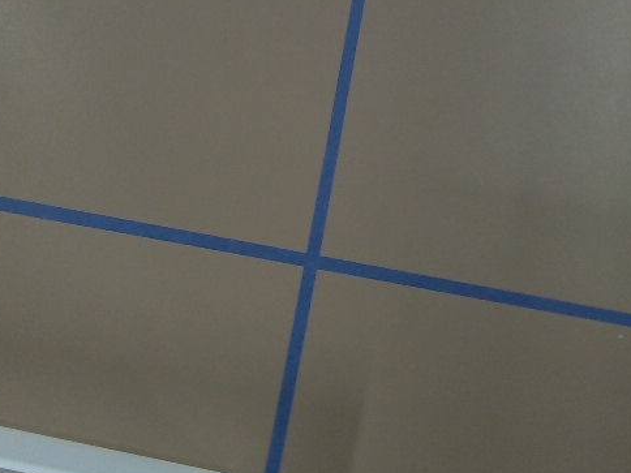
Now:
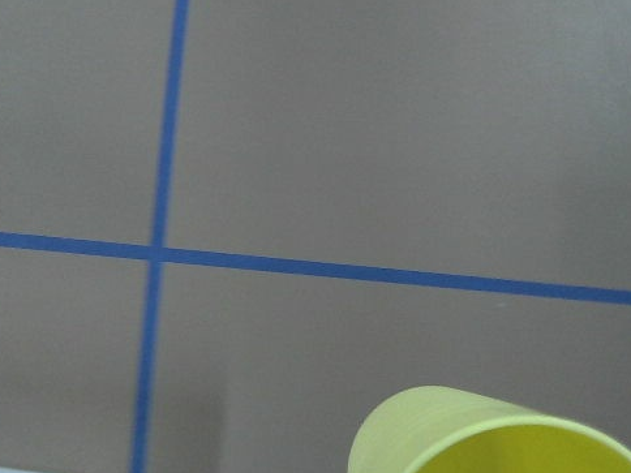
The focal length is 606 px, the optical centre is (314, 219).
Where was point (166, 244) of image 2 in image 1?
[322, 252]
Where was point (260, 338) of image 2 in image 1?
[400, 352]
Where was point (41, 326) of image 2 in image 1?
[196, 319]
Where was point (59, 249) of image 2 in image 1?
[219, 247]
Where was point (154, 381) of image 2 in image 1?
[300, 383]
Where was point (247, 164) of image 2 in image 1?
[400, 186]
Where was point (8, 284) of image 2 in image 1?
[168, 276]
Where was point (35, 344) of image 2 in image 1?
[190, 336]
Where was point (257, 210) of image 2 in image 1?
[406, 230]
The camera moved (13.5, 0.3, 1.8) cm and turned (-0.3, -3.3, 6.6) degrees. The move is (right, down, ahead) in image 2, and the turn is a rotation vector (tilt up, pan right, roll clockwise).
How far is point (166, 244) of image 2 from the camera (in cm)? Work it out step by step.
Same point in image 1: (322, 252)
Lens distortion: small
Without the rotation = (322, 252) rotated by (0.3, 3.3, -6.6) degrees = (360, 246)
Disparity in x = 360 - 166 = 194 px
Pixels from centre = 360 - 314 = 46 px
Depth = (focal length × move right - pixels from centre × move ahead) / disparity = (606 × 13.5 - 46 × 1.8) / 194 = (8181 - 82.8) / 194 = 8098.2 / 194 = 41.7 cm
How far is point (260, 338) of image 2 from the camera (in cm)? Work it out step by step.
Same point in image 1: (400, 352)
Lens distortion: small
Without the rotation = (400, 352) rotated by (0.3, 3.3, -6.6) degrees = (450, 337)
Disparity in x = 450 - 260 = 190 px
Pixels from centre = 450 - 314 = 136 px
Depth = (focal length × move right - pixels from centre × move ahead) / disparity = (606 × 13.5 - 136 × 1.8) / 190 = (8181 - 244.8) / 190 = 7936.2 / 190 = 41.8 cm
